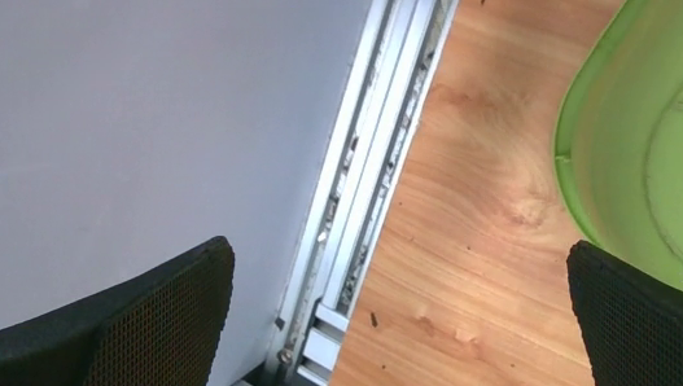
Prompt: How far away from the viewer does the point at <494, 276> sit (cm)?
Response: 27.0cm.

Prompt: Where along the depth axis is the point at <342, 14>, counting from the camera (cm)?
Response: 30.6cm.

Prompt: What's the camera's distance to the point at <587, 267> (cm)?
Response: 13.0cm.

